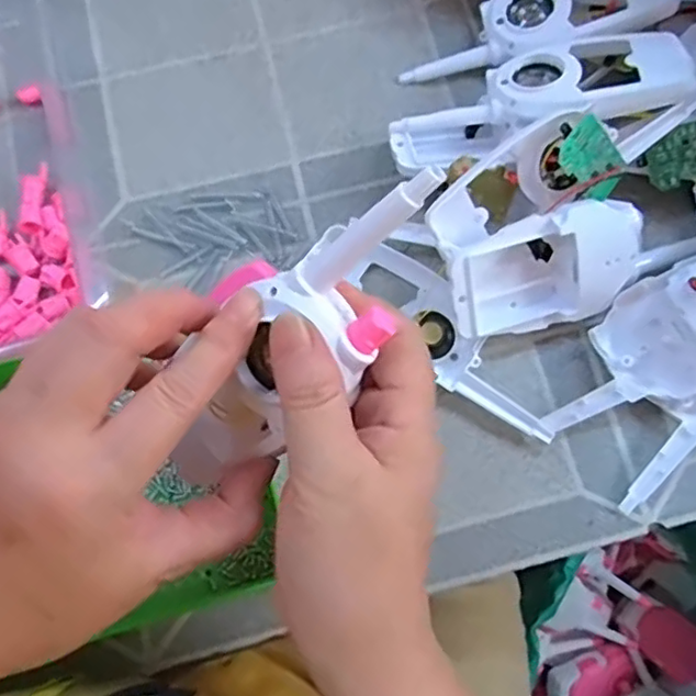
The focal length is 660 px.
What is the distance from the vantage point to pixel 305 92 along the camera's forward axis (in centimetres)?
41.9

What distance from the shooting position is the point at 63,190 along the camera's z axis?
15.94 inches

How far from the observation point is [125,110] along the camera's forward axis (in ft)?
1.40

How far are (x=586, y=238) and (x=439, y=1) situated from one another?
8.16 inches

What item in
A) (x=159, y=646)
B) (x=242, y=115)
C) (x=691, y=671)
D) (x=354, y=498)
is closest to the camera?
(x=354, y=498)

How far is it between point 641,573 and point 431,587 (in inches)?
22.80

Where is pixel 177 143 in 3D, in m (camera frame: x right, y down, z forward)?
(-0.108, -0.129, 0.419)

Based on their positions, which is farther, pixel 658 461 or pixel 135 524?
pixel 658 461

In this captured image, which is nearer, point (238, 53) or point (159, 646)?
point (159, 646)

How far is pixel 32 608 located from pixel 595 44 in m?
0.40

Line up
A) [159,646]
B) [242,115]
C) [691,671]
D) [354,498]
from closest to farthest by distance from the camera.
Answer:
[354,498] < [159,646] < [242,115] < [691,671]

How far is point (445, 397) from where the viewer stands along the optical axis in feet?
1.25

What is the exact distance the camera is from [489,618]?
47.7cm

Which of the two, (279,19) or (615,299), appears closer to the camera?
(615,299)

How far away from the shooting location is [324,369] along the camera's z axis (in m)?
0.22

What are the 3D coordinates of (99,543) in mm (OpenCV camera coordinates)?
(-79, 62, 211)

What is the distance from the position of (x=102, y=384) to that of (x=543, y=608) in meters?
0.52

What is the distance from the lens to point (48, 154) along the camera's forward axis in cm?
41.0

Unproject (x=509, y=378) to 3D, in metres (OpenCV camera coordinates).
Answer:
(0.094, 0.018, 0.385)

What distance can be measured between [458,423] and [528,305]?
7.8cm

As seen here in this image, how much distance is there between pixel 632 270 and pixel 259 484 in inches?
9.40

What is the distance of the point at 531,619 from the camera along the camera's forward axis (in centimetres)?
60.0

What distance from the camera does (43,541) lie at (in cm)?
20.3
